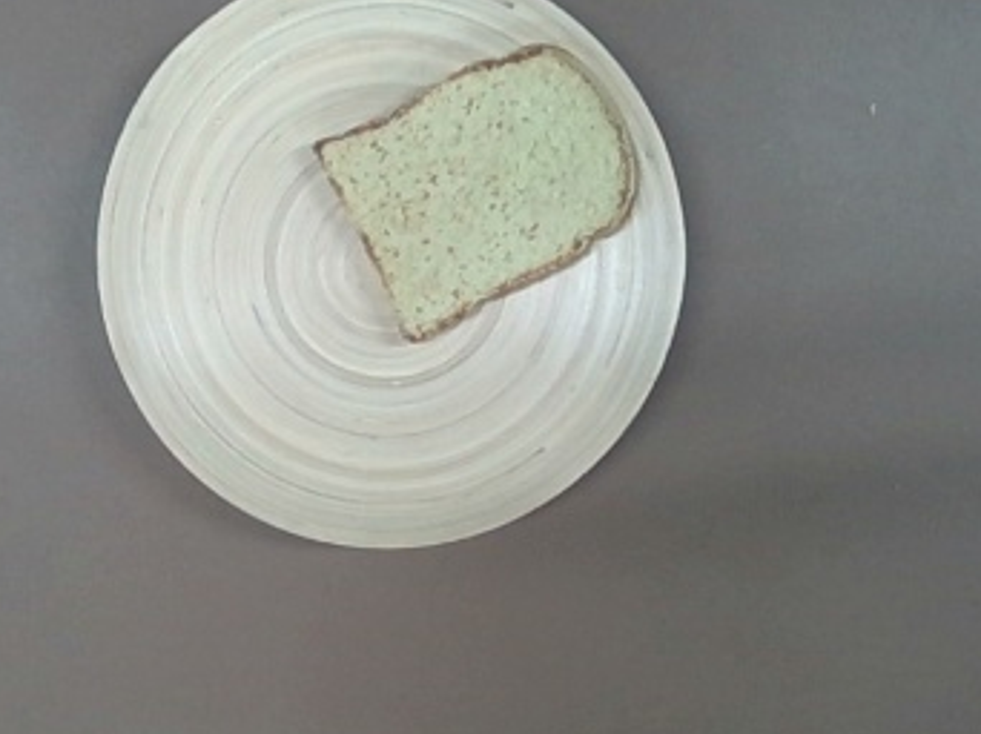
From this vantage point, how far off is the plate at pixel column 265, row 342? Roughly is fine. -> 60 centimetres
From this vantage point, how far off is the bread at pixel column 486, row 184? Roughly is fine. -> 57 centimetres
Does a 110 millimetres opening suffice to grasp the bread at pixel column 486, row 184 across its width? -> no
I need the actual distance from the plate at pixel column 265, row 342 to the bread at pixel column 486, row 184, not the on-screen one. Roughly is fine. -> 14 centimetres
